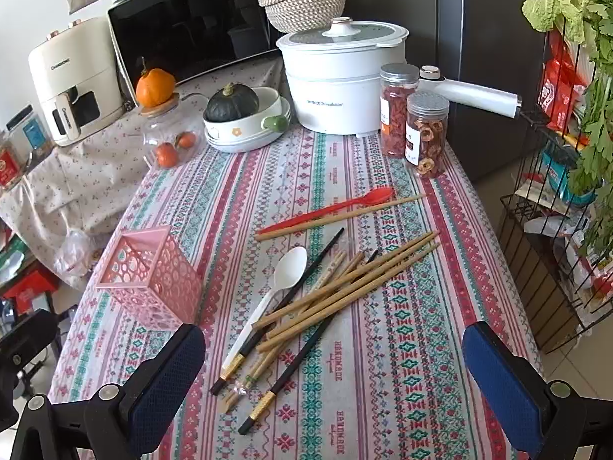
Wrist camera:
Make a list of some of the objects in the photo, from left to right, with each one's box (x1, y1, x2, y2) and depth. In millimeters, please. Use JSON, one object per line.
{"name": "pink plastic basket", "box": [96, 227, 202, 330], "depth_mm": 323}
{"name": "orange pumpkin", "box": [136, 68, 176, 108], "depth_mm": 440}
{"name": "glass jar", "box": [140, 94, 206, 169], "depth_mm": 509}
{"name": "dark green pumpkin", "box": [204, 83, 260, 122], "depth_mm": 490}
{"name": "black chopstick", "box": [210, 228, 344, 396], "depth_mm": 295}
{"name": "white plastic spoon", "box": [222, 246, 308, 372], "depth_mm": 348}
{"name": "wooden chopstick", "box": [222, 250, 363, 414], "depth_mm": 277}
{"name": "black chopstick", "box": [238, 250, 380, 436], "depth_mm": 251}
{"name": "wooden chopstick", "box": [253, 232, 438, 330], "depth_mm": 297}
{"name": "wooden chopstick", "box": [256, 243, 440, 352], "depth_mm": 308}
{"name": "red spoon", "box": [257, 187, 394, 234], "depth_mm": 424}
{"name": "white electric pot", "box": [278, 18, 409, 134], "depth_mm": 439}
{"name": "glass jar", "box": [380, 64, 420, 158], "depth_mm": 386}
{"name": "glass jar", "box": [405, 92, 450, 178], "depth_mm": 387}

